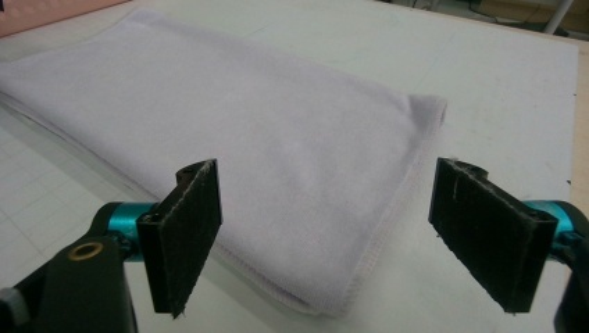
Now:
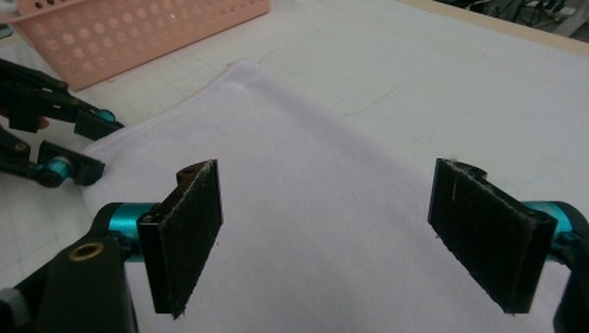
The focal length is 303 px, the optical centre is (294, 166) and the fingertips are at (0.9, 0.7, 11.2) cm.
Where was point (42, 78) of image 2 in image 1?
out of view
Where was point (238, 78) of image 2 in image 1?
[140, 19]
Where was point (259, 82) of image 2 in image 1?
[159, 21]
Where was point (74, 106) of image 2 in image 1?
out of view
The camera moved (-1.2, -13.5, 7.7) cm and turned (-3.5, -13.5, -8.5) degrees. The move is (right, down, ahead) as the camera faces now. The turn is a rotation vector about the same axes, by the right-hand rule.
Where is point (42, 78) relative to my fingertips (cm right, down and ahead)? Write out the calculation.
Match in image 1: out of view, so can't triangulate
Depth by eye ≈ 24.3 cm
Right of the camera ≈ -20.4 cm
Down from the camera ≈ -7.1 cm
Offset = (right, down, depth) - fingertips = (-20.4, -7.1, 24.3) - (0.9, 0.7, 11.2) = (-21.3, -7.8, 13.1) cm
Between the fingers? no
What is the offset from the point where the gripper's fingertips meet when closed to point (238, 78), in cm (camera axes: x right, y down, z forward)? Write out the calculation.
Match in image 1: (140, 19)
Lens distortion: small
Corrected for the turn = (140, 19) rotated by (3.5, 13.5, 8.5) degrees = (241, -7)
Disparity in y = -7 - 78 = -85 px
Pixels from centre = -7 - 166 = -173 px
Depth = (focal length × move down - pixels from centre × move ahead) / disparity = (303 × (-13.5) - (-173) × 7.7) / (-85) = (-4090.5 - (-1332.1)) / (-85) = -2758.4 / (-85) = 32.5 cm
Right of the camera = (x - centre x) × depth / focal length = (238 - 294) × 32.5 / 303 = -6.0 cm
Down from the camera = (y - centre y) × depth / focal length = (78 - 166) × 32.5 / 303 = -9.4 cm
Offset = (right, down, depth) - fingertips = (-6.0, -9.4, 32.5) - (0.9, 0.7, 11.2) = (-6.9, -10.1, 21.3) cm
Between the fingers? no
